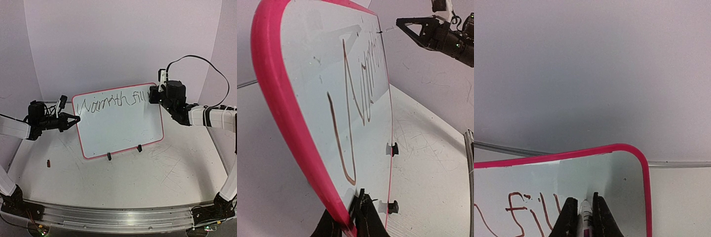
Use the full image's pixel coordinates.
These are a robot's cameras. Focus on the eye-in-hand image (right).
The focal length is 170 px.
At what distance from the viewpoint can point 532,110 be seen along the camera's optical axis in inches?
18.86

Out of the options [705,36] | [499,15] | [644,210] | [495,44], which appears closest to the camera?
[644,210]

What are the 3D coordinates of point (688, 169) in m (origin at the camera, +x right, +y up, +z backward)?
(0.269, -0.139, -0.408)

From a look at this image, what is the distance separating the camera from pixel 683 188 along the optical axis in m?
0.36

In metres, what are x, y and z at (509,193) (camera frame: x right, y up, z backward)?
(-0.079, -0.072, -0.138)

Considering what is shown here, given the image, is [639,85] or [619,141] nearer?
[639,85]

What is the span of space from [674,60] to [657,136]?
20.5 cm

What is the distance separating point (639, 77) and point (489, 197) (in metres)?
0.35

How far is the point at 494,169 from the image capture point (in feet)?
0.46

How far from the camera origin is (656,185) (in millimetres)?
388

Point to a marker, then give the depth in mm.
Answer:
[586,217], 76 mm

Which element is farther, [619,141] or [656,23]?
[619,141]

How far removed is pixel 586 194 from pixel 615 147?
0.05 meters

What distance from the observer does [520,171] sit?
139mm

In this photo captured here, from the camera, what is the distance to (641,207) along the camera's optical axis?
0.14 metres

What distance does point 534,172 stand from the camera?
5.46 inches

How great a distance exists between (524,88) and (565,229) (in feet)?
1.44

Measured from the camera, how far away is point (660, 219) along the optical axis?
309 mm
